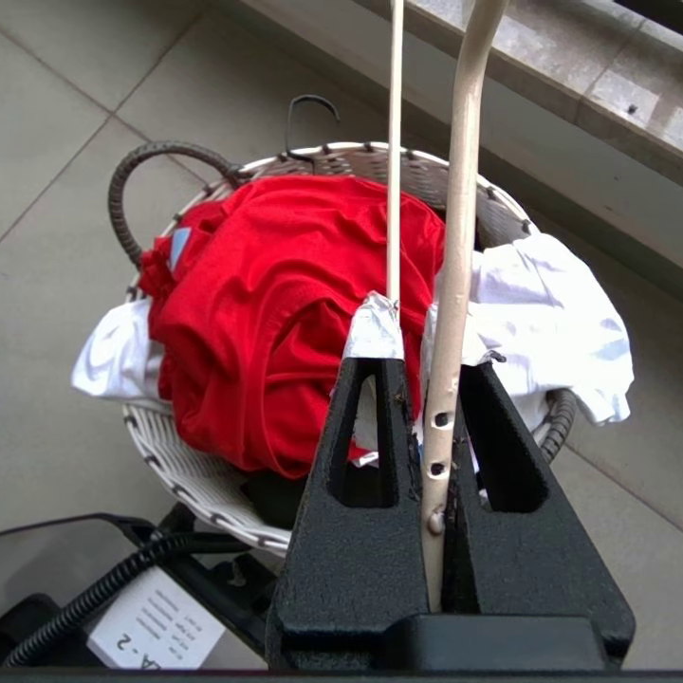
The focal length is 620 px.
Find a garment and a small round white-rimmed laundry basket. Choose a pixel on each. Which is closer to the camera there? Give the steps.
Garment: at (273, 273), depth: about 42.2 cm
Small round white-rimmed laundry basket: at (201, 480), depth: about 52.2 cm
Compare the depths: 42.2 < 52.2
Closer: garment
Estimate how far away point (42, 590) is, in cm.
56.8
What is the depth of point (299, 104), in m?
0.94
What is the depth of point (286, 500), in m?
0.48
